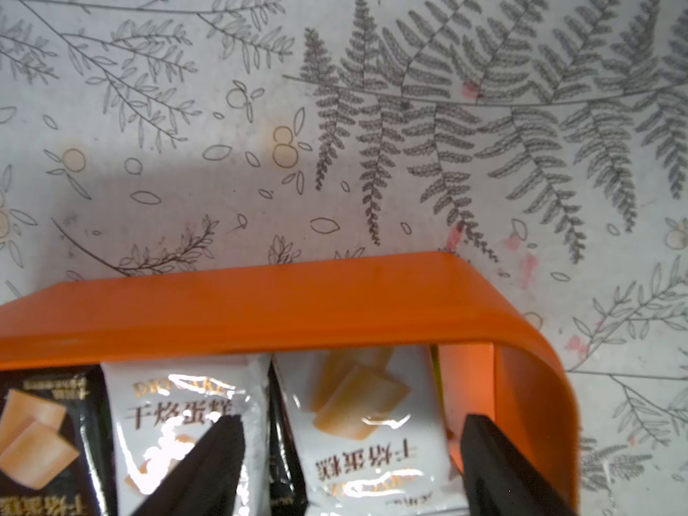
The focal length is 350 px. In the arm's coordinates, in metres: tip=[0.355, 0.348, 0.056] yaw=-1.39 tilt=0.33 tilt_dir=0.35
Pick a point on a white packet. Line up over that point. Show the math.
White packet: pixel (365, 436)
Going straight down, the gripper lands at: (356, 412)
Error right in the image ≈ 0.003 m
Error up in the image ≈ -0.008 m
Image right, in the arm's axes = (cos(yaw), sin(yaw)) = (cos(-1.39), sin(-1.39)) = (0.180, -0.984)
Image up, in the arm's axes = (-sin(yaw), cos(yaw)) = (0.984, 0.180)
Move = error right × image right + error up × image up = 0.003 × (0.180, -0.984) + (-0.008) × (0.984, 0.180) = (-0.007, -0.004) m
Target = tip + move = (0.355, 0.348) + (-0.007, -0.004) = (0.348, 0.344) m
Distance to move = √((-0.007)² + (-0.004)²) = 0.008 m
Lined up already (within 0.02 m)? 0.008 < 0.02, so yes
